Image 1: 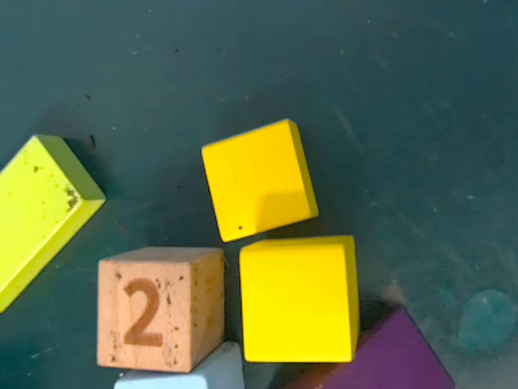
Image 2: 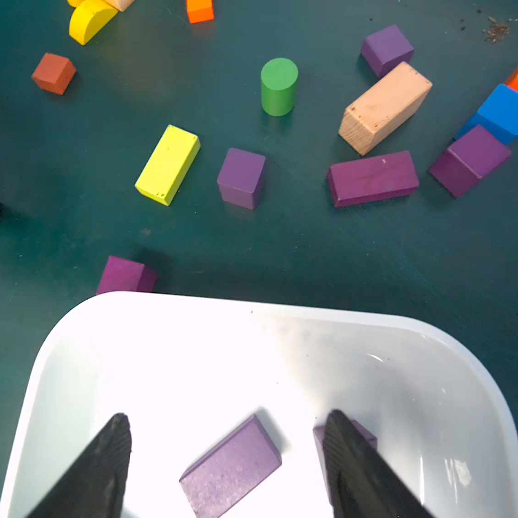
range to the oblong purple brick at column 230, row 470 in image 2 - 19.5 cm.
